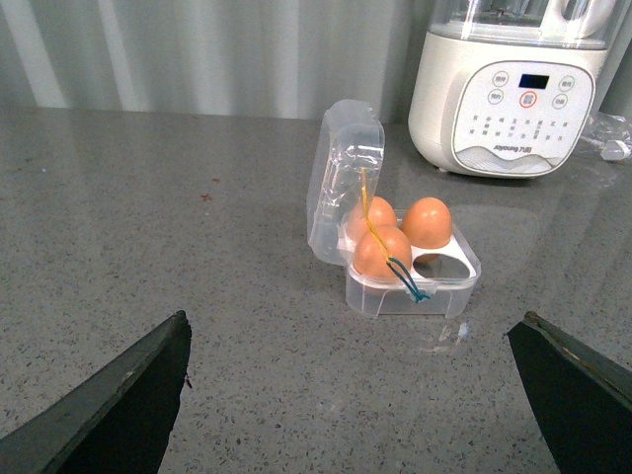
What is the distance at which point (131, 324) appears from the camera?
10.78 inches

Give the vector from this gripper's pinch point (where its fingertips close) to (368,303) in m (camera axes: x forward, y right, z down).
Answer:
(0.184, 0.030, 0.022)

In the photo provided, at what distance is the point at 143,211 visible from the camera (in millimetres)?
414

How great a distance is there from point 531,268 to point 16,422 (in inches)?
15.68

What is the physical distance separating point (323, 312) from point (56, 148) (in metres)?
0.502

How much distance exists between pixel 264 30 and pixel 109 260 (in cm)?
50.1

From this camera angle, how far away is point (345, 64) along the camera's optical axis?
0.692 meters

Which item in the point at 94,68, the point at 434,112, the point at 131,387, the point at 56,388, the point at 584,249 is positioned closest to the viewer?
the point at 131,387

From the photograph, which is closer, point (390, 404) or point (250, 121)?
point (390, 404)

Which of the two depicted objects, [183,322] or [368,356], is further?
[368,356]

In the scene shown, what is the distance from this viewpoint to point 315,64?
2.252 ft

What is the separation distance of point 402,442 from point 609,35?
0.533 meters

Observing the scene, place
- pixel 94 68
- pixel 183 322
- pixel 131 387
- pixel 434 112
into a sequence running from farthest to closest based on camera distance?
pixel 94 68
pixel 434 112
pixel 183 322
pixel 131 387

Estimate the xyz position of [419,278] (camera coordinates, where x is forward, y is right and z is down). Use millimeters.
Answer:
(275, 72, 25)

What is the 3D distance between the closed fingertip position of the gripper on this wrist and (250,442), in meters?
0.140

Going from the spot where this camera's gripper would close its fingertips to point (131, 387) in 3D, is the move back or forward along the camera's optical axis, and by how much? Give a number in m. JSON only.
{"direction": "back", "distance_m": 0.029}

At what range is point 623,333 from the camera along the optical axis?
0.291 metres

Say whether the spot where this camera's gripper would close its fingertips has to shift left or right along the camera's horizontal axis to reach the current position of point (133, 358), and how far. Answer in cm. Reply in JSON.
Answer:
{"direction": "left", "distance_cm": 4.5}

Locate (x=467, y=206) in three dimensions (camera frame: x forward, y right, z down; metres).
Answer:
(0.465, 0.180, -0.043)

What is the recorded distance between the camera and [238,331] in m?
0.273

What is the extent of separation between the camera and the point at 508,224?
0.433 metres

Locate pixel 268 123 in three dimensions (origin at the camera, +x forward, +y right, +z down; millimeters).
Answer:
(736, -88, -223)

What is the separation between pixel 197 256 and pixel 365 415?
0.202 meters

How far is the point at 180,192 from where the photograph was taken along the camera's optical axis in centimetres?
45.8

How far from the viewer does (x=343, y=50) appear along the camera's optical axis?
26.88 inches

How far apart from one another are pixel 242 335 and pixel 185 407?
0.202 ft

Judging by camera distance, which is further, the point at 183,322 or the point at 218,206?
the point at 218,206
